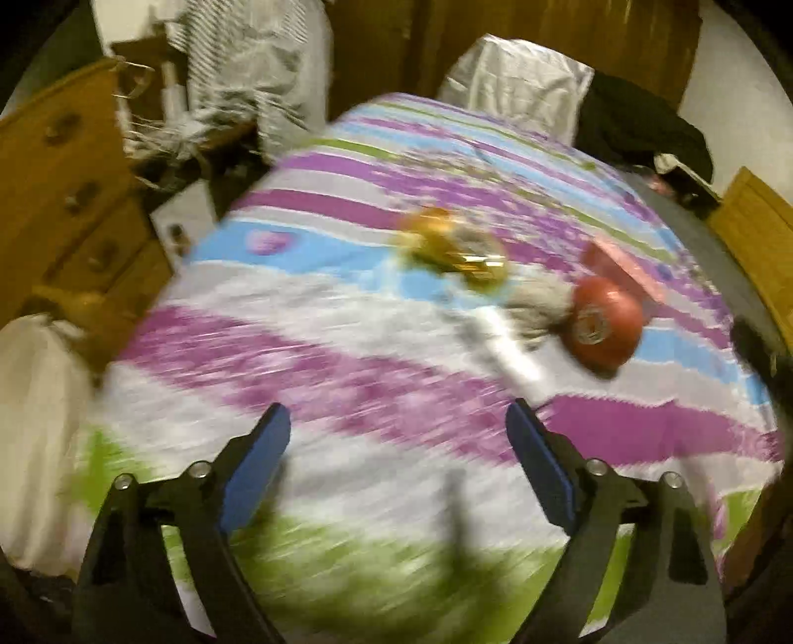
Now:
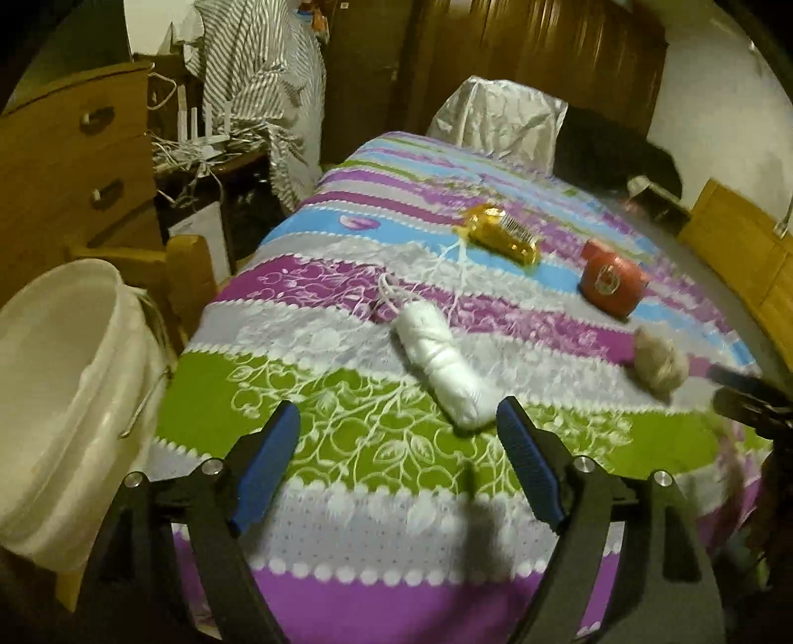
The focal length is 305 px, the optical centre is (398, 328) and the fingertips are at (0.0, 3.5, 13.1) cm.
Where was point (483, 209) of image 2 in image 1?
[434, 213]
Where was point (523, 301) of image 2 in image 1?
[449, 359]
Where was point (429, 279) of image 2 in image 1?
[320, 331]
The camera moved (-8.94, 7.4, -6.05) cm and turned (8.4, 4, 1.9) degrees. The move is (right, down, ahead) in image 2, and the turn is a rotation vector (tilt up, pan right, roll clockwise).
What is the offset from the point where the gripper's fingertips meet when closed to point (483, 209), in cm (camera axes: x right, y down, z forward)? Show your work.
Match in image 1: (434, 213)
Lens distortion: too large to triangulate
Depth ≈ 31.6 cm
Right of the camera ≈ 9.6 cm
Down from the camera ≈ -13.3 cm
Offset = (right, down, depth) − fingertips = (9.6, -13.3, 31.6) − (0.0, 3.5, 13.1) = (9.6, -16.8, 18.5) cm
Between the fingers? no
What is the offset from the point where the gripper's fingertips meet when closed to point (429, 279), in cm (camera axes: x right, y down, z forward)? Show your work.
Match in image 1: (320, 331)
Lens distortion: small
Without the rotation = (320, 331) rotated by (-8.4, -4, -1.9) degrees = (297, 380)
Disparity in x = 297 − 429 = -132 px
Pixels from centre = 297 − 398 = -101 px
Depth = (focal length × move right − pixels from centre × move ahead) ÷ disparity = (305 × (-8.94) − (-101) × (-6.05)) ÷ (-132) = (-2726.7 − 611.05) ÷ (-132) = -3337.75 ÷ (-132) = 25.3 cm
Right of the camera = (x − centre x) × depth ÷ focal length = (429 − 398) × 25.3 ÷ 305 = 2.6 cm
Down from the camera = (y − centre y) × depth ÷ focal length = (279 − 328) × 25.3 ÷ 305 = -4.1 cm
Offset = (right, down, depth) − fingertips = (2.6, -4.1, 25.3) − (0.0, 3.5, 13.1) = (2.6, -7.6, 12.2) cm
Between the fingers? no
